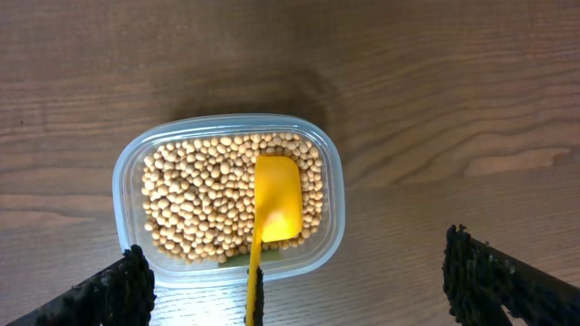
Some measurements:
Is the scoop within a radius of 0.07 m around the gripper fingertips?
no

